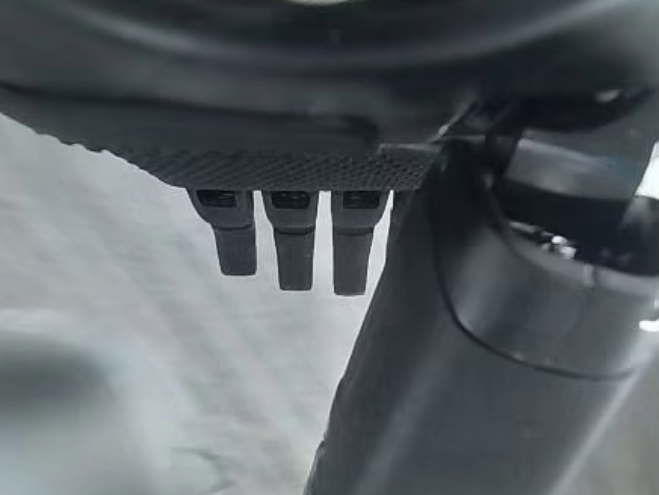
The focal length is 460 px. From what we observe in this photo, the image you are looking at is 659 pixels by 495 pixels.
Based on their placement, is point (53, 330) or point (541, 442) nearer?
point (541, 442)

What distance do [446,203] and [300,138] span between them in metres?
0.024

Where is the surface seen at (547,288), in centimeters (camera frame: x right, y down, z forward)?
(3.1, 0.6, 6.5)

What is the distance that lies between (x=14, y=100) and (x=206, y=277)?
595 mm

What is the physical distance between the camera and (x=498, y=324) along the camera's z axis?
70 millimetres

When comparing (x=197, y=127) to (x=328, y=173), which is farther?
(x=328, y=173)

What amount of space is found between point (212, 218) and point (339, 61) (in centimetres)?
8.3

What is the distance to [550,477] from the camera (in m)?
0.080

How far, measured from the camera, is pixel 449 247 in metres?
0.070

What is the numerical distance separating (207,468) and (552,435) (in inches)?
25.67

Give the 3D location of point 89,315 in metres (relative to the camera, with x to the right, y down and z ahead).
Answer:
(-0.298, 0.086, 0.575)

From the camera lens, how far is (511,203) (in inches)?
2.58

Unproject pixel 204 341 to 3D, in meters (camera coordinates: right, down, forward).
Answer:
(-0.173, 0.131, 0.637)

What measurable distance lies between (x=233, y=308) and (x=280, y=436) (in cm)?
20.9

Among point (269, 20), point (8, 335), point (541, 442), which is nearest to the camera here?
point (269, 20)

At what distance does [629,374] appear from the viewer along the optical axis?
6.9 cm

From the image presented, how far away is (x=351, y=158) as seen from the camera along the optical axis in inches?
3.16

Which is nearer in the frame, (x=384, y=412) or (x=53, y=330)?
(x=384, y=412)

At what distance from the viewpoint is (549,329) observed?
6.8 cm

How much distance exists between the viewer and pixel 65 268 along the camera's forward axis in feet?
1.853

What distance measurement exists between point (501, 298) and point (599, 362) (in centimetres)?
1.8

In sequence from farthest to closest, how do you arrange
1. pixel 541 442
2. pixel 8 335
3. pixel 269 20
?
pixel 8 335 > pixel 541 442 > pixel 269 20

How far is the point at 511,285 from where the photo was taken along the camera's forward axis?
0.219 ft
